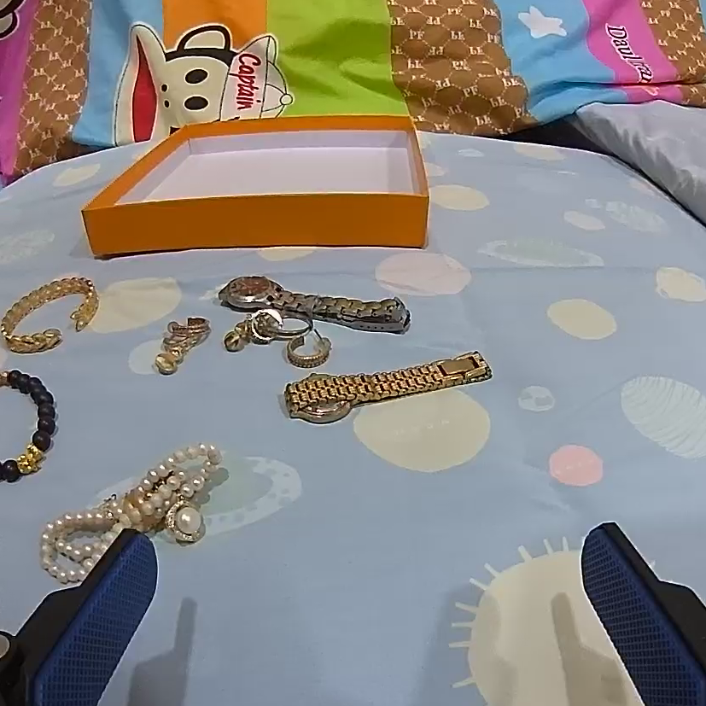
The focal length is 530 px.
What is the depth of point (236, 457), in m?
0.18
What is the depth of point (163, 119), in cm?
52.8
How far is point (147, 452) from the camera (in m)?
0.18
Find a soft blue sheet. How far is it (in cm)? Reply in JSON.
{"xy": [369, 702], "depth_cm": 11.8}
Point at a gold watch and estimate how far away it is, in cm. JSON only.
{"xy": [322, 397], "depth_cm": 19.5}
